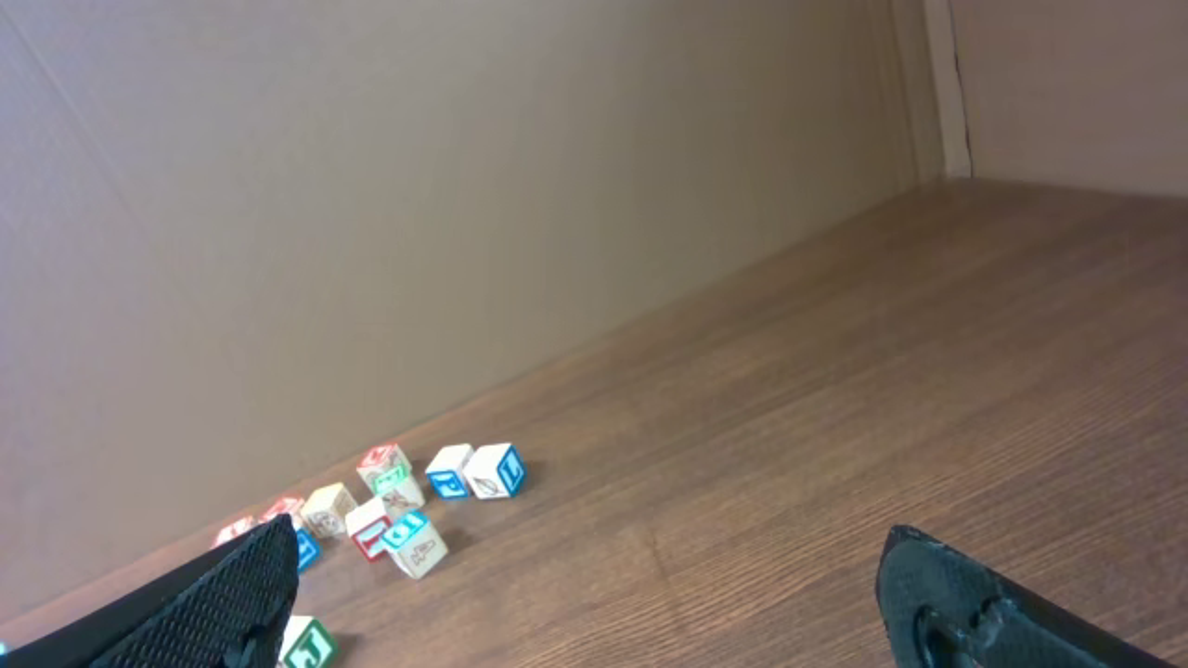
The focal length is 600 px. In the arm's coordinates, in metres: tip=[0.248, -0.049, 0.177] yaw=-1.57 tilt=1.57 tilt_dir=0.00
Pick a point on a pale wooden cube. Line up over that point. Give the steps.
Pale wooden cube: pixel (496, 472)
Spot straight below the gripper: below the picture
Offset right in the picture ≈ -0.143 m
Offset up in the picture ≈ 0.295 m
Picture right, in the arm's axes = (cos(yaw), sin(yaw)) = (cos(-1.57), sin(-1.57)) = (0.001, -1.000)
Picture up, in the arm's axes = (-sin(yaw), cos(yaw)) = (1.000, 0.001)
Move = offset right × picture right + offset up × picture up = -0.143 × (0.001, -1.000) + 0.295 × (1.000, 0.001) = (0.295, 0.143) m
Target = tip + move = (0.248, -0.049) + (0.295, 0.143) = (0.543, 0.094) m
Length of the move = √(0.295² + 0.143²) = 0.328 m
Lined up to begin with (within 0.02 m)? 0.328 ≥ 0.02, so no
